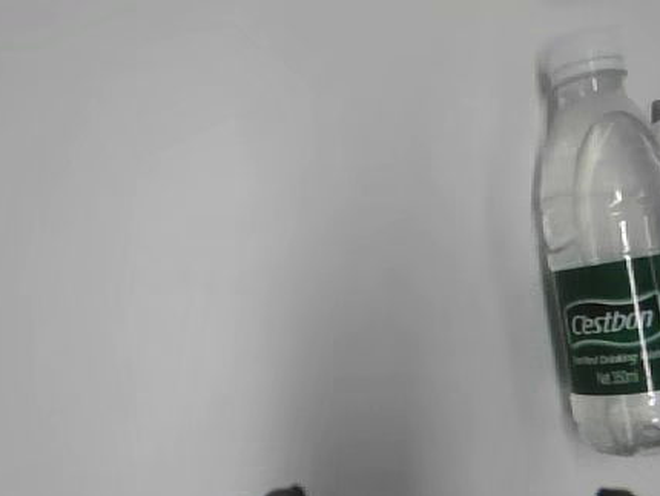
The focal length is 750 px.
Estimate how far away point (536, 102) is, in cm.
34.5
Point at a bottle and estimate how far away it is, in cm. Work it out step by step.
Pixel: (607, 203)
Edge pixels: (578, 34), (649, 452)
Size in pixels = √((649 − 578)² + (452 − 34)²) = 424 px
True size ≈ 17.8 cm
Distance from the camera = focal length × true size / size in pixels = 750 × 17.8 / 424 = 31.5 cm
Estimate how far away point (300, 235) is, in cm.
32.7
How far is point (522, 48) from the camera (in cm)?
34.3
